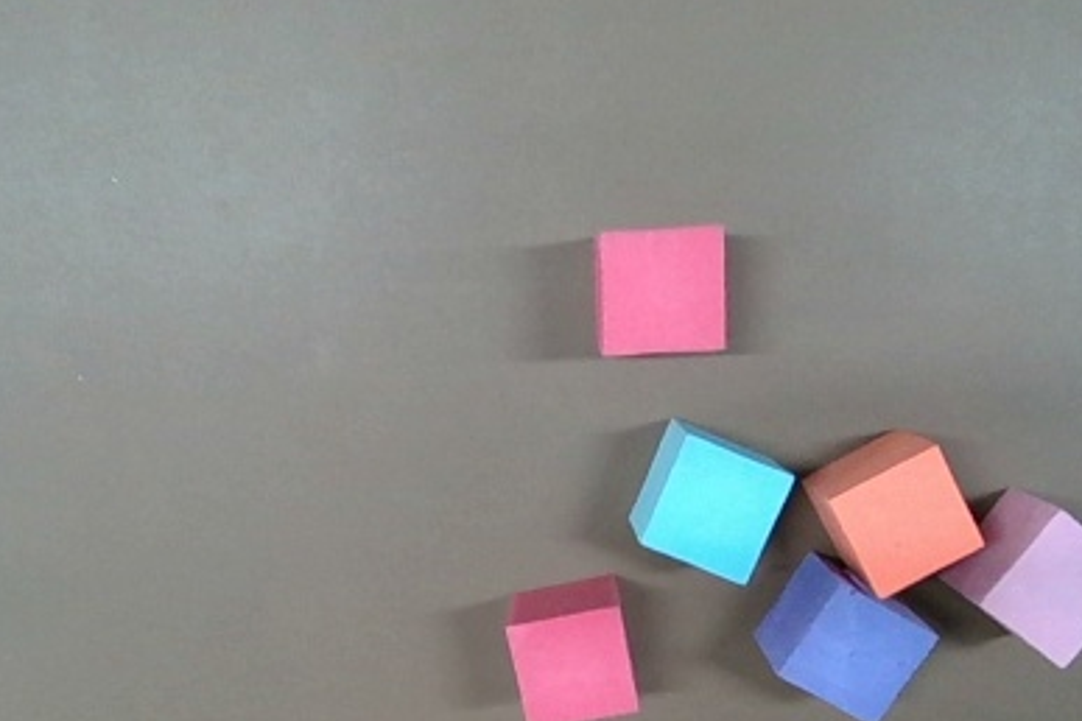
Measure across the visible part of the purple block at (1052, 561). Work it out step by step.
True size ≈ 6.4 cm
Edge pixels: (1003, 627), (1081, 524)
Apparent size = √((1081 - 1003)² + (627 - 524)²) = 129 px
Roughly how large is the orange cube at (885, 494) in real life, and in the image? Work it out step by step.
True size ≈ 7.7 cm
Edge pixels: (860, 447), (928, 575)
Apparent size = √((928 - 860)² + (575 - 447)²) = 145 px
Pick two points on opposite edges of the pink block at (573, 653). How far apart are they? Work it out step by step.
True size ≈ 5.9 cm
Edge pixels: (514, 664), (627, 643)
Apparent size = √((627 - 514)² + (664 - 643)²) = 115 px
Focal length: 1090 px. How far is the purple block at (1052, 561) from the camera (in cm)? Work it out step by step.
Distance = focal length · true size / apparent size = 1090 · 6.4 / 129 = 54.1 cm
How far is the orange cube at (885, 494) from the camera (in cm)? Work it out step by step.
Distance = focal length · true size / apparent size = 1090 · 7.7 / 145 = 57.9 cm
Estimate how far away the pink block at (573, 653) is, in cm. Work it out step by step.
Distance = focal length · true size / apparent size = 1090 · 5.9 / 115 = 55.9 cm
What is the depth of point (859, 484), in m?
0.542
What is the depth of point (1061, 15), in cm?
55.0
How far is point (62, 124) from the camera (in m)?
0.566
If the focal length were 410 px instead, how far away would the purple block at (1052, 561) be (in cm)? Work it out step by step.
Distance = focal length · true size / apparent size = 410 · 6.4 / 129 = 20.3 cm
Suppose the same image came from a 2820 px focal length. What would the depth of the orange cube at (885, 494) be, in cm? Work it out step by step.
Distance = focal length · true size / apparent size = 2820 · 7.7 / 145 = 149.8 cm
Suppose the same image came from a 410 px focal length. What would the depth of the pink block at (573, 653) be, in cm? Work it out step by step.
Distance = focal length · true size / apparent size = 410 · 5.9 / 115 = 21.0 cm
